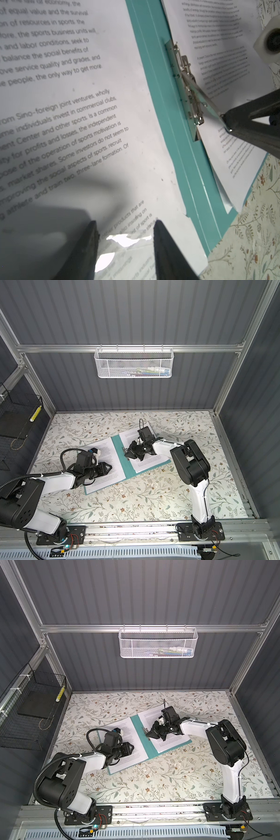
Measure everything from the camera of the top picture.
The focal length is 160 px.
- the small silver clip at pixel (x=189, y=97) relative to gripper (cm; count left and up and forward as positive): (-6.5, 5.4, 9.3)
